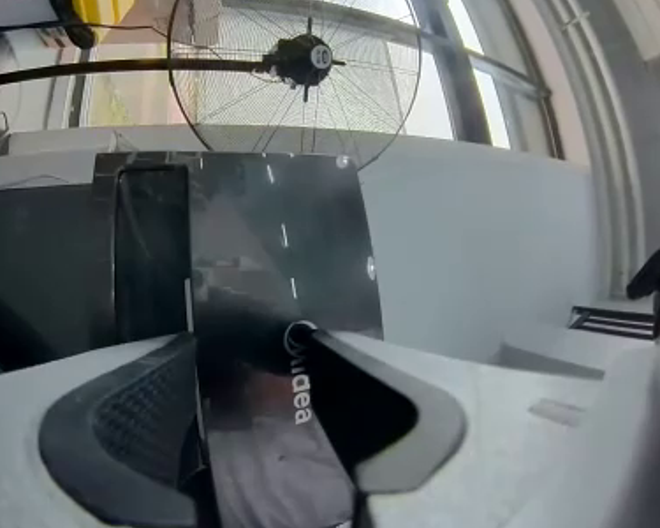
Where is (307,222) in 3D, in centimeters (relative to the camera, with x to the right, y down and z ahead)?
(-1.0, -1.9, 12.1)

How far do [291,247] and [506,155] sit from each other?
197.8 centimetres

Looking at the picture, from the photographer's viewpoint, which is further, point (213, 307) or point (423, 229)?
point (423, 229)

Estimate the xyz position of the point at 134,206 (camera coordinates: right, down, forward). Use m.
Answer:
(-0.085, -0.022, 0.095)

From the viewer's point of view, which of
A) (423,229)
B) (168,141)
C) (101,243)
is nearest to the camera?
(101,243)

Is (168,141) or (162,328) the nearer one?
(162,328)

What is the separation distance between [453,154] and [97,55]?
199.2 cm

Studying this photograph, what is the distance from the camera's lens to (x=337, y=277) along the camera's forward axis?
0.125 metres

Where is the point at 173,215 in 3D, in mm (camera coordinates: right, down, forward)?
(-68, -19, 101)

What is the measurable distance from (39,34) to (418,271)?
6.782 feet

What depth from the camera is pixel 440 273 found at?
1.321 m

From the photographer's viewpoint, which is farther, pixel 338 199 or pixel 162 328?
pixel 338 199

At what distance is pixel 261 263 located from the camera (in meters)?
0.112

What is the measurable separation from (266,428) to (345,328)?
2.23 inches

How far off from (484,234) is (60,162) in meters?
1.927

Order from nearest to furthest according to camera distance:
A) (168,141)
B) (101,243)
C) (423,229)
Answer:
(101,243) < (168,141) < (423,229)

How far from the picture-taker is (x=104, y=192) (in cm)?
9.0

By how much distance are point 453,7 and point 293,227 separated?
11.243 ft

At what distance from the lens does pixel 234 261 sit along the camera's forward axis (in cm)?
10.7

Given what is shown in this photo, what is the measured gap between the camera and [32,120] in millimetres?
553

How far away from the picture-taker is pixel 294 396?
0.116 metres

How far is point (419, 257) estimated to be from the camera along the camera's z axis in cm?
125.0

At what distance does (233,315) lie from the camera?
4.19 inches
